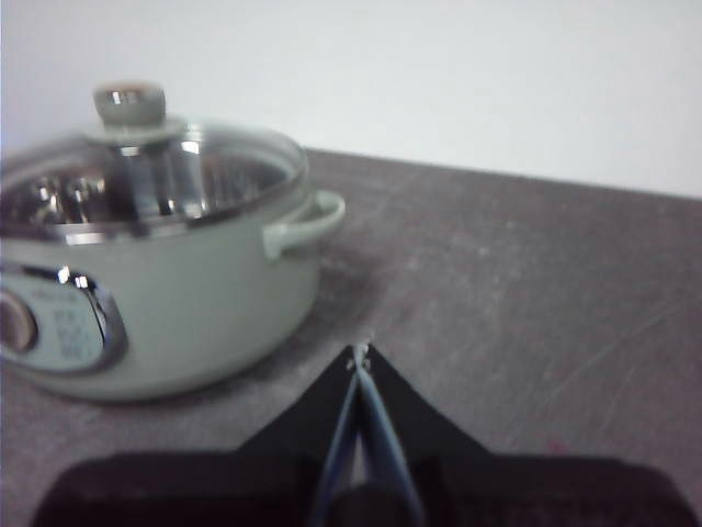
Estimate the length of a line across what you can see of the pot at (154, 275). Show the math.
Actual size: about 19.5 cm
Edges: (173, 115), (173, 393)
Apparent size = 393 - 115 = 278 px
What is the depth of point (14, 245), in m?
0.268
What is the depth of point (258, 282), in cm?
32.2
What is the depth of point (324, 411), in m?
0.093
